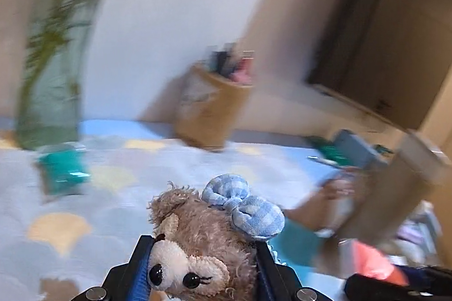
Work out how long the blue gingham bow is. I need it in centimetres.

3.9 cm

